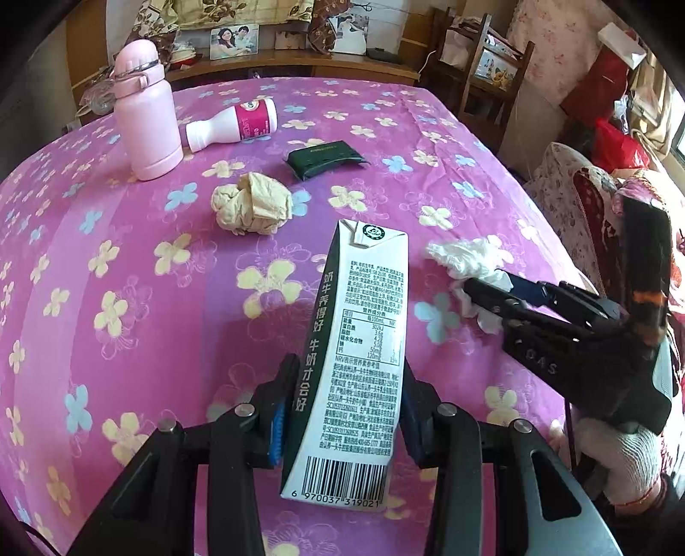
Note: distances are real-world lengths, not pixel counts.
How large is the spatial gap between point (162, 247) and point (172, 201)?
6.0cm

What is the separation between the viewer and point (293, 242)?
198mm

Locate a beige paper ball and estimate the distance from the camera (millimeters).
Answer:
(252, 208), 172 millimeters

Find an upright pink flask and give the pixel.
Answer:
[145,116]

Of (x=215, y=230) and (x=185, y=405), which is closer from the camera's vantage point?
(x=185, y=405)

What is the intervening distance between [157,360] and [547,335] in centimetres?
23.2

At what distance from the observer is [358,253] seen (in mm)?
111

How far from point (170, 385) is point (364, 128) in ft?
1.254

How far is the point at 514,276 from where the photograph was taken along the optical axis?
0.592 ft

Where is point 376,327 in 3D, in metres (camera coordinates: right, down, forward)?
(0.012, 0.012, 0.094)

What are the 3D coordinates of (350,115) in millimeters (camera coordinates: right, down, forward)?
(14, -286, 350)

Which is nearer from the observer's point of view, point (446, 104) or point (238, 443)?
point (238, 443)

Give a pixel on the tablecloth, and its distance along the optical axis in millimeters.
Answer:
[128,300], 151 millimeters

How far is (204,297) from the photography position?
0.164 meters

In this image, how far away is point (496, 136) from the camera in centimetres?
109.1

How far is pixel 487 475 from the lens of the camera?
12.5 centimetres

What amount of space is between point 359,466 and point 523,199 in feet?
1.351

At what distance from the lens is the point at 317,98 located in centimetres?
38.2

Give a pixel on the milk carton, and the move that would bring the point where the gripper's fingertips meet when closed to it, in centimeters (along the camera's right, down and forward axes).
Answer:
[358, 355], offset (0.6, -1.4, -4.3)

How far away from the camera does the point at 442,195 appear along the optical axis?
264 mm

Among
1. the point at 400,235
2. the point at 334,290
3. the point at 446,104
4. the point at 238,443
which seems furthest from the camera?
the point at 446,104
